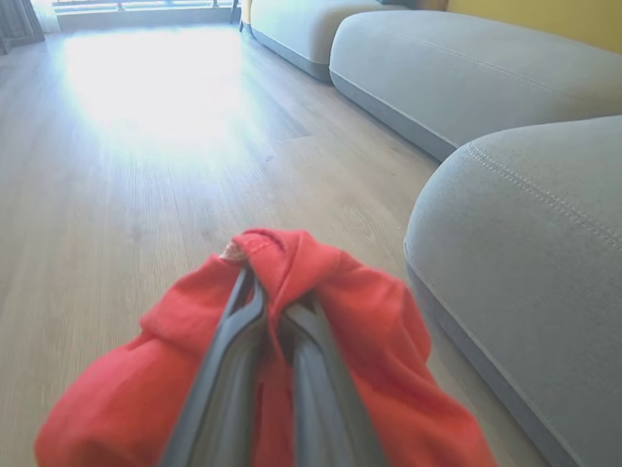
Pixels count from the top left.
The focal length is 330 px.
distance from the surface at x=395, y=94 to the surface at x=564, y=29 in centimeters?

58.9

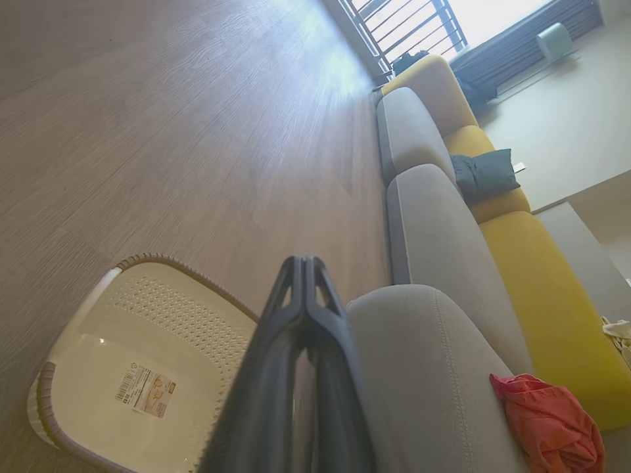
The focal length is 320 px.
distance from the surface at x=567, y=412 to the surface at x=372, y=29 in centimeters?

365.4

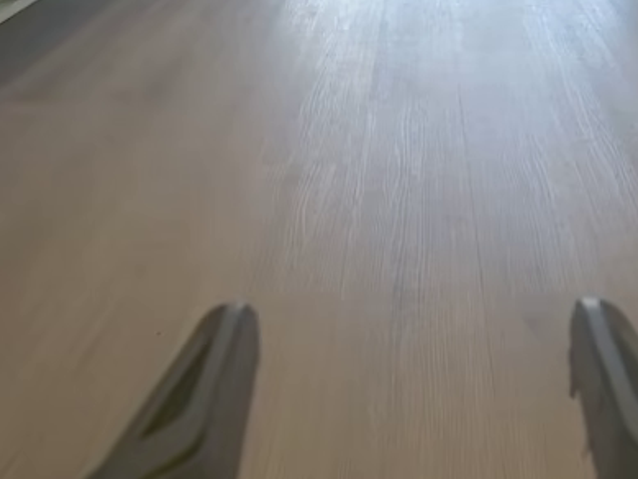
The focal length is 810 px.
distance from the surface at x=227, y=256 to the surface at x=176, y=27 in centimeters?

113.5

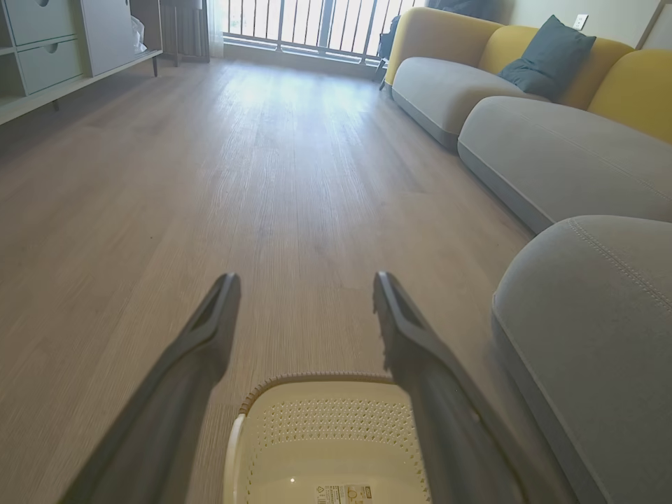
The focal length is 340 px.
distance from the surface at x=94, y=332 to the surface at x=176, y=174 in centimeters?

68.3

